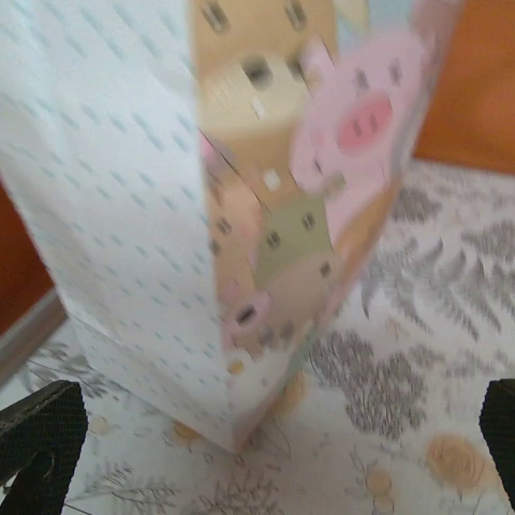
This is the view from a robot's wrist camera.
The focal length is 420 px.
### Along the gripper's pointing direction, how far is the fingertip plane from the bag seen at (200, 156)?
That'd be 1.8 in.

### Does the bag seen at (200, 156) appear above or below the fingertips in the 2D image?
The bag seen at (200, 156) appears above the fingertips in the 2D image.

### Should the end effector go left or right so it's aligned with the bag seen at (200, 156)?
Left for the bag seen at (200, 156).

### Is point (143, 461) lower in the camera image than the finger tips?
Yes.

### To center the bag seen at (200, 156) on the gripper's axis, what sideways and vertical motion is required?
It's 0.9 in left and 1.8 in up.

